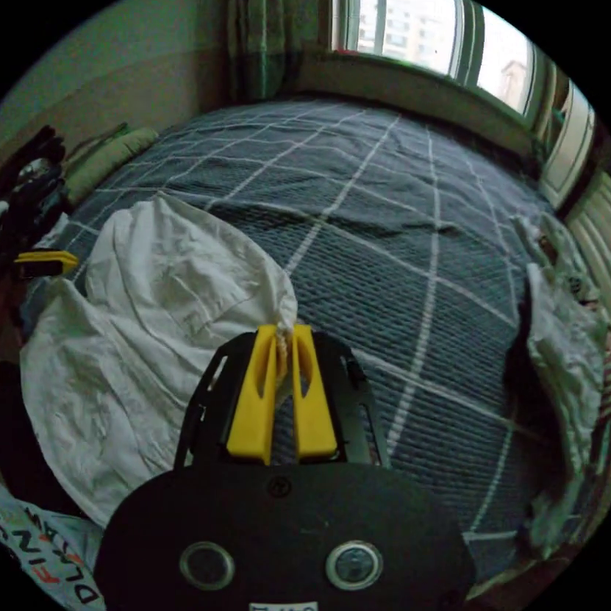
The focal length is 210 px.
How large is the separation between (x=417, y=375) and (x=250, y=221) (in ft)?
1.239

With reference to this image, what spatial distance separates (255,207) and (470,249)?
47.5cm

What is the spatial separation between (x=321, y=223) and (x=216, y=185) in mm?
292

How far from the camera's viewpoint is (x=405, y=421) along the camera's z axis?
0.708 feet

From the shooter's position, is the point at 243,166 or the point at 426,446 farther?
the point at 243,166

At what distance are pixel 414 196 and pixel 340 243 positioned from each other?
12.29 inches

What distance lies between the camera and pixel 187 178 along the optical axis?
46.4cm

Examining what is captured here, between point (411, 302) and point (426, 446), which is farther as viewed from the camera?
point (411, 302)

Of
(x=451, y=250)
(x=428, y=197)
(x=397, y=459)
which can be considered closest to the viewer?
(x=397, y=459)

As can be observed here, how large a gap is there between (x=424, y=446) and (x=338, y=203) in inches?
18.04

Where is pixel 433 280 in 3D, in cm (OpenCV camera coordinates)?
(22.7, -4.9, 33.0)

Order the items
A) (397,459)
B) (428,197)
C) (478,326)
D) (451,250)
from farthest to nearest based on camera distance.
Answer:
1. (428,197)
2. (451,250)
3. (478,326)
4. (397,459)

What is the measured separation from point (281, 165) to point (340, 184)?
0.170 m

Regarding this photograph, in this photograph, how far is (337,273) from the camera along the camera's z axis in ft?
1.061

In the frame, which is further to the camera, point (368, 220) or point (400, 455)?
point (368, 220)

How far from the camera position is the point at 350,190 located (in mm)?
451

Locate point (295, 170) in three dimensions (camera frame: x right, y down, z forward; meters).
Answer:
(-0.021, -0.355, 0.483)

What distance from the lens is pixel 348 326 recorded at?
0.279m

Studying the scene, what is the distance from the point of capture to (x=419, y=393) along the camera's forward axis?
23.4 centimetres

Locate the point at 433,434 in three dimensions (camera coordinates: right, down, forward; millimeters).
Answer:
(170, 161, 205)

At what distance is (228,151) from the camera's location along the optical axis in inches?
21.78

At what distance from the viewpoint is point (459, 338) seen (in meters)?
0.274

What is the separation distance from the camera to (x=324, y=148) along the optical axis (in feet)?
1.898
